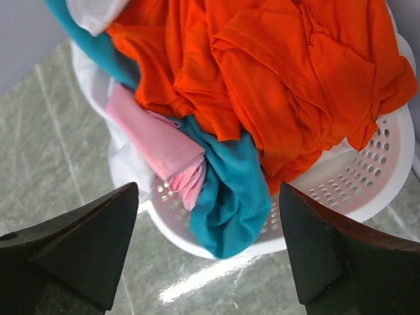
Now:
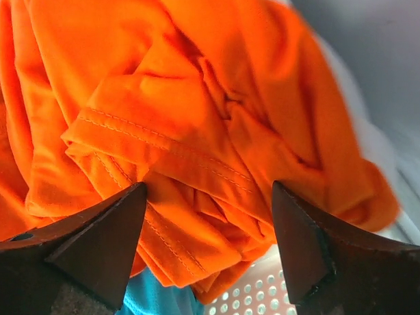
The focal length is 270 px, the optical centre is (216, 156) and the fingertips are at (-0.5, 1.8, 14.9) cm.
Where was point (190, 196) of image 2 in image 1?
[282, 87]
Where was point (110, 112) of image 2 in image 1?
[244, 26]
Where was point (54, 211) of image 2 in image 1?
[193, 85]
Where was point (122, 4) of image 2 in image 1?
out of view
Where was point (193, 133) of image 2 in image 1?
[288, 51]
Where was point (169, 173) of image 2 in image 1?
[272, 69]
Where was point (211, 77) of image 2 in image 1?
[306, 16]
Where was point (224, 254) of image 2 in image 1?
[294, 135]
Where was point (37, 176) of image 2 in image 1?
[188, 61]
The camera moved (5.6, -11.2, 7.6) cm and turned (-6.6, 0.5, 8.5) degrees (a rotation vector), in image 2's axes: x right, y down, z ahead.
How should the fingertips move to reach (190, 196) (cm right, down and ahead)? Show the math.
Match in image 1: (282, 87)
Lens distortion: small
With the camera's turn undone = (282, 87) rotated by (6.6, -0.5, -8.5) degrees = (268, 44)
Disparity in y = 44 - 196 = -152 px
Pixels from centre = 44 - 156 = -112 px
Depth = (focal length * move down - pixels from centre * move ahead) / disparity = (270 * (-11.2) - (-112) * 7.6) / (-152) = (-3024 - (-851.2)) / (-152) = -2172.8 / (-152) = 14.3 cm
Right of the camera = (x - centre x) * depth / focal length = (190 - 216) * 14.3 / 270 = -1.4 cm
Down from the camera = (y - centre y) * depth / focal length = (196 - 156) * 14.3 / 270 = 2.1 cm
From the fingertips = (right, down, depth) - fingertips = (-1.4, 2.1, 14.3) - (-0.5, 1.8, 14.9) = (-0.9, 0.3, -0.6) cm
Between the fingers? yes
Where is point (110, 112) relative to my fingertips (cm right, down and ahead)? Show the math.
Match in image 1: (244, 26)
Lens distortion: small
With the camera's turn undone = (244, 26) rotated by (6.6, -0.5, -8.5) degrees = (220, -17)
Disparity in y = -17 - 112 = -129 px
Pixels from centre = -17 - 156 = -173 px
Depth = (focal length * move down - pixels from centre * move ahead) / disparity = (270 * (-11.2) - (-173) * 7.6) / (-129) = (-3024 - (-1314.8)) / (-129) = -1709.2 / (-129) = 13.2 cm
Right of the camera = (x - centre x) * depth / focal length = (110 - 216) * 13.2 / 270 = -5.2 cm
Down from the camera = (y - centre y) * depth / focal length = (112 - 156) * 13.2 / 270 = -2.2 cm
From the fingertips = (right, down, depth) - fingertips = (-5.2, -2.2, 13.2) - (-0.5, 1.8, 14.9) = (-4.7, -4.0, -1.7) cm
Between the fingers? no
